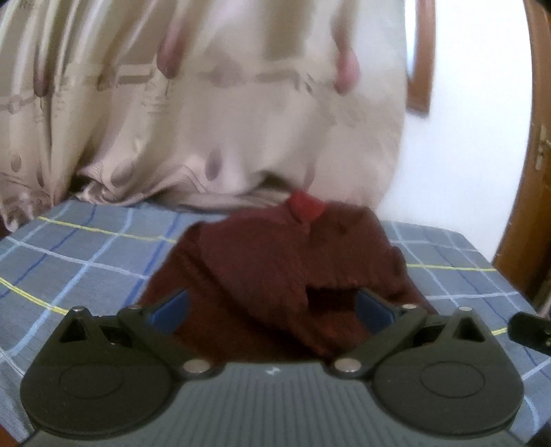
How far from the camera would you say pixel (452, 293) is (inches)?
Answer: Approximately 15.6in.
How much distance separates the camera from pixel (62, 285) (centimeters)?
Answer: Approximately 27.5cm.
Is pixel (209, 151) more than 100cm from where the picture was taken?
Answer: No.
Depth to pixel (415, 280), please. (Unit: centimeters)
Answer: Approximately 42.5cm.
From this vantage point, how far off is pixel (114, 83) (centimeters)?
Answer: Approximately 48.1cm.
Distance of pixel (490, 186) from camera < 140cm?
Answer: Yes.
